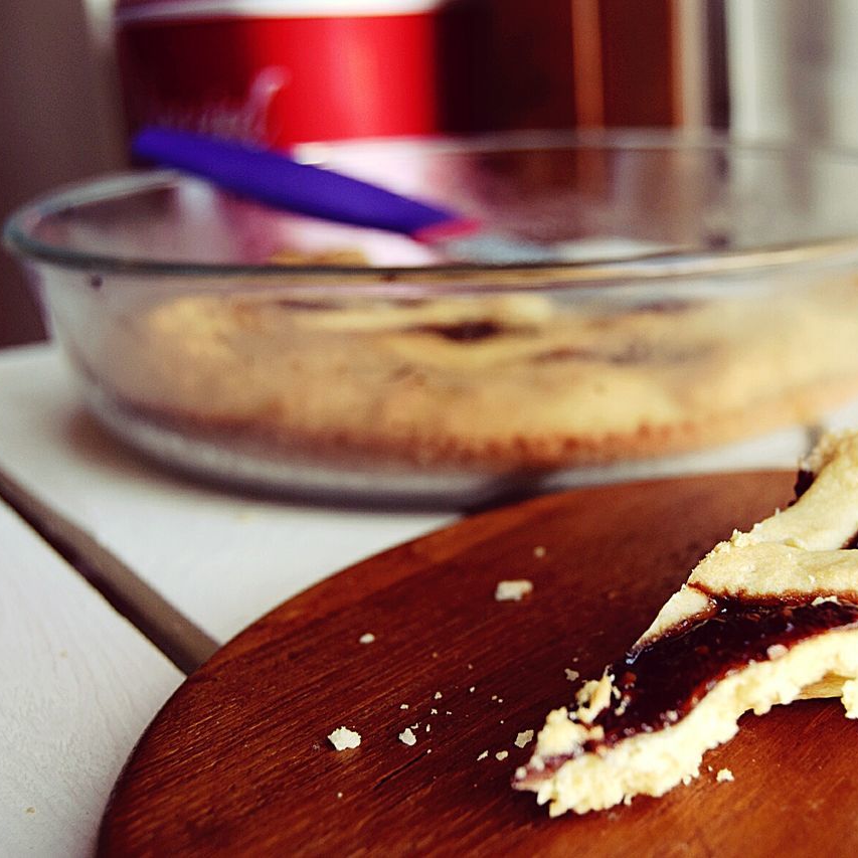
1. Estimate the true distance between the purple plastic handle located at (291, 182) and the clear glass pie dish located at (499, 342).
13.0 cm.
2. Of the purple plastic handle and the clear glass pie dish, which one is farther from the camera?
The purple plastic handle.
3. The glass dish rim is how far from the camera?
41.5 cm.
